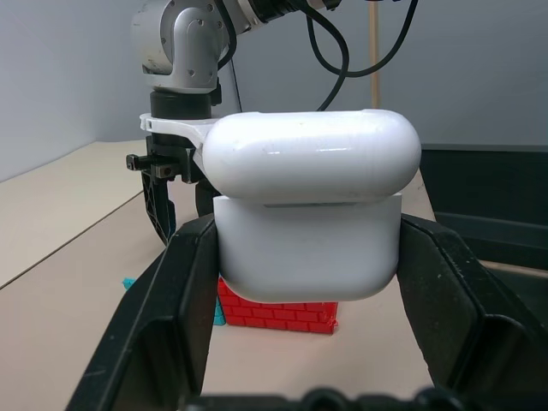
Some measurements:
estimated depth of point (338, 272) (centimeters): 8.8
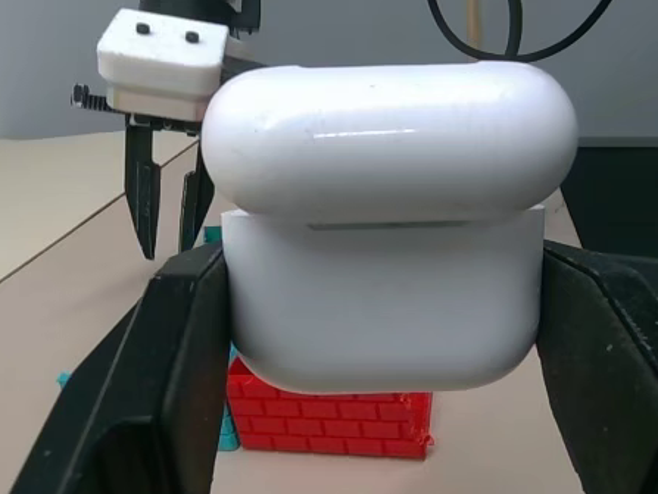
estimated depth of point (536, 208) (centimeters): 8.6
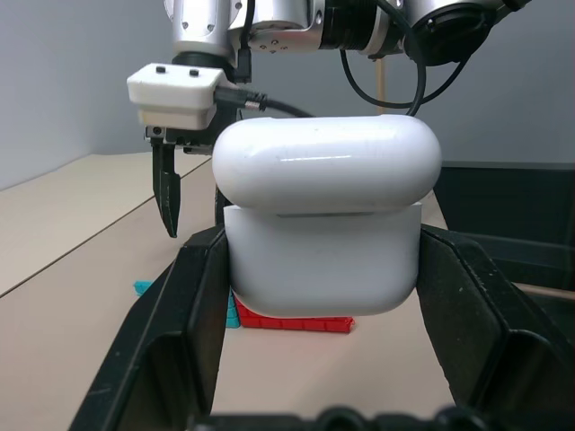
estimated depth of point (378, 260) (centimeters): 8.7
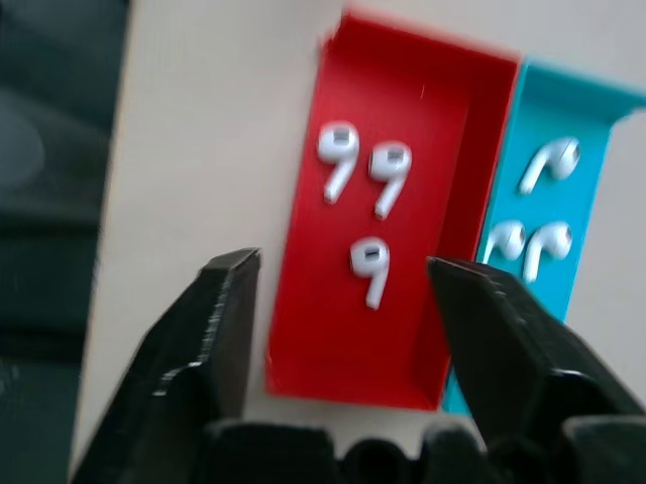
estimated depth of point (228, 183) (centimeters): 17.0
